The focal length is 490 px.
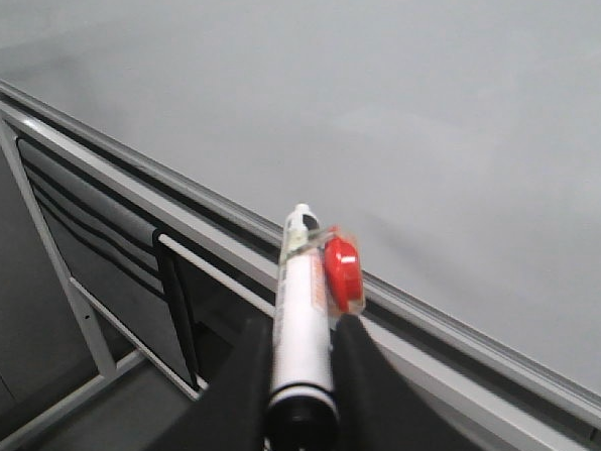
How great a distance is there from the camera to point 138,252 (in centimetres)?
61.3

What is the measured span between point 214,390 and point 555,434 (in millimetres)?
275

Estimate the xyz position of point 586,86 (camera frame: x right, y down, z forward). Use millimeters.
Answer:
(108, -53, 187)

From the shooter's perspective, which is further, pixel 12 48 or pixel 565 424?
pixel 12 48

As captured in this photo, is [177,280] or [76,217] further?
[76,217]

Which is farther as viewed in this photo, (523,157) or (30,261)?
(30,261)

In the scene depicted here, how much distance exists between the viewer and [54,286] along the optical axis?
1006 mm

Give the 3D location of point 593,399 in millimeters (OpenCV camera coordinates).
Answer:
(147, 87, 249)

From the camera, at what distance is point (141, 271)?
63.6 cm

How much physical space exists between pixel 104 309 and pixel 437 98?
79.3cm

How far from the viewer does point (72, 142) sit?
62.7cm

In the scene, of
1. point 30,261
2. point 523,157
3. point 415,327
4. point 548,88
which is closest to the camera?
point 548,88

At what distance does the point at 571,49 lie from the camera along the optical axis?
7.27 inches

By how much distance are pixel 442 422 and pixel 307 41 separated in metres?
0.238

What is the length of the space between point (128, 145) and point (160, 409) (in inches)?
34.90

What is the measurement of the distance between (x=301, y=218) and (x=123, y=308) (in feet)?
2.185

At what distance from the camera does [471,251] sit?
0.850 feet

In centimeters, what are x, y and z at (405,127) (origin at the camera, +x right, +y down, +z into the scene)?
(5.4, -5.0, 25.2)

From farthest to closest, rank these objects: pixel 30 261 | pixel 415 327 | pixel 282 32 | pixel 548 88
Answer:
pixel 30 261 > pixel 415 327 > pixel 282 32 > pixel 548 88

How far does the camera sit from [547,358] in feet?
0.846

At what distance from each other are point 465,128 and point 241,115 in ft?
0.550

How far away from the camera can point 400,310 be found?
31.7cm

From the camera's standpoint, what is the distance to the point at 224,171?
0.394 m
